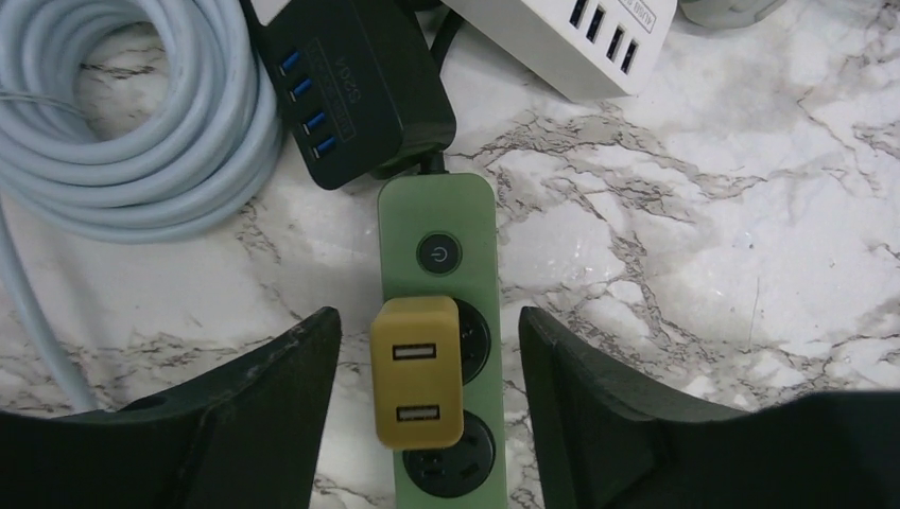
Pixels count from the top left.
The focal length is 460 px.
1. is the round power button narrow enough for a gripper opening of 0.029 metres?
Yes
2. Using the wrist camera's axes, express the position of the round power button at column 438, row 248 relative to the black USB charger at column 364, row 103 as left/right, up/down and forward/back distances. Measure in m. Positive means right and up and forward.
+0.023, -0.047, +0.028
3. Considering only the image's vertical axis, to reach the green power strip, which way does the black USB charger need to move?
down
